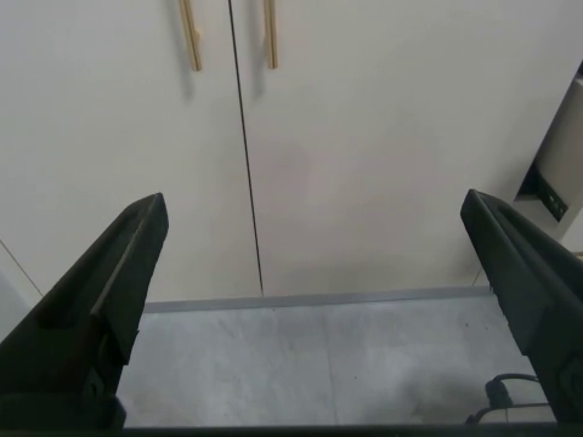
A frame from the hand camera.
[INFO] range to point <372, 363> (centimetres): 74
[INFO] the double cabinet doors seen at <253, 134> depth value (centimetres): 48
